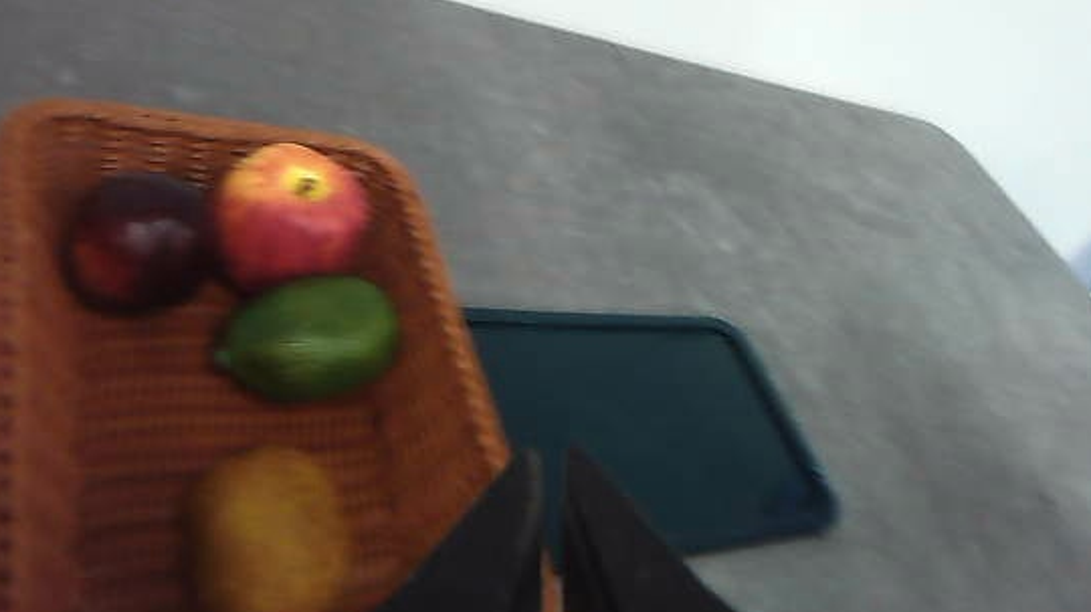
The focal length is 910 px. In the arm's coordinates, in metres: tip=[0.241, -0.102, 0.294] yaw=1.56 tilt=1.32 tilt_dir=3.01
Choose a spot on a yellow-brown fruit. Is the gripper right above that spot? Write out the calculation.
Yellow-brown fruit: at (269, 542)
Going straight down, the gripper lands: below the image
Offset right in the image: about -0.018 m
Offset up in the image: about 0.121 m
Image right, in the arm's axes = (cos(yaw), sin(yaw)) = (cos(1.56), sin(1.56)) = (0.011, 1.000)
Image up, in the arm's axes = (-sin(yaw), cos(yaw)) = (-1.000, 0.011)
Move = offset right * image right + offset up * image up = -0.018 * (0.011, 1.000) + 0.121 * (-1.000, 0.011) = (-0.121, -0.017) m
Goal = tip + move = (0.241, -0.102) + (-0.121, -0.017) = (0.120, -0.119) m
Distance to move = sqrt((-0.121)^2 + (-0.017)^2) = 0.122 m
Lined up (within 0.02 m)? 0.122 >= 0.02, so no
